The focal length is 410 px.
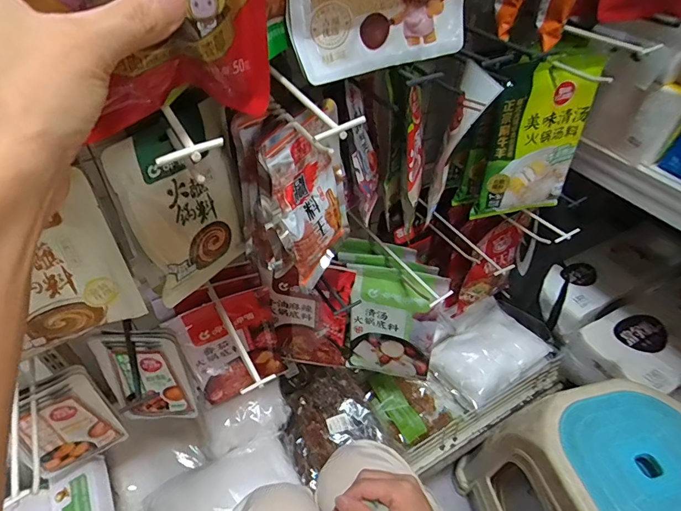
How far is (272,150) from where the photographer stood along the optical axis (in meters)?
0.361

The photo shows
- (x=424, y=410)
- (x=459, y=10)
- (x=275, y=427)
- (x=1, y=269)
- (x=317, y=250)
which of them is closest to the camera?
(x=1, y=269)

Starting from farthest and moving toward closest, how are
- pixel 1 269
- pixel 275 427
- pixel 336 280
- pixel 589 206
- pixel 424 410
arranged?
pixel 589 206, pixel 424 410, pixel 275 427, pixel 336 280, pixel 1 269

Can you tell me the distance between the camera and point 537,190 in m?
0.626

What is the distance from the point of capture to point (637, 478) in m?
0.580

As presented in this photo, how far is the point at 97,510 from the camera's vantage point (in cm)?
56.6

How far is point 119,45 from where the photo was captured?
184 mm

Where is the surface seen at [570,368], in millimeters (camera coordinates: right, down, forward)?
(487, 239, 868)

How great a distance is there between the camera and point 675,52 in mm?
588

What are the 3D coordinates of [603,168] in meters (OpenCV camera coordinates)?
(0.470, -0.155, 0.731)

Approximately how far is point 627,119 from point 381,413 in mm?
669

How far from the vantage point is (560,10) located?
39.5 cm

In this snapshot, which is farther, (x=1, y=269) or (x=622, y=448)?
(x=622, y=448)

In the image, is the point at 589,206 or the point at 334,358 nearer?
the point at 334,358

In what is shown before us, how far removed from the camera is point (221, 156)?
411 mm

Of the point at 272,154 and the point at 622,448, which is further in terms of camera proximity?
the point at 622,448

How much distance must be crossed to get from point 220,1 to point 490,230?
63.6cm

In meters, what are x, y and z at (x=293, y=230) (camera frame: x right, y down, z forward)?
(-0.046, -0.025, 0.406)

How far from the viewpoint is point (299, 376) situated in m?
0.865

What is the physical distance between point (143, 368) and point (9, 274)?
17.66 inches

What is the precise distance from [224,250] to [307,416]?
1.453 feet

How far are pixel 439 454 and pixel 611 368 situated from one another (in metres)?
0.382

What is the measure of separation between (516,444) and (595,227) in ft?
2.946
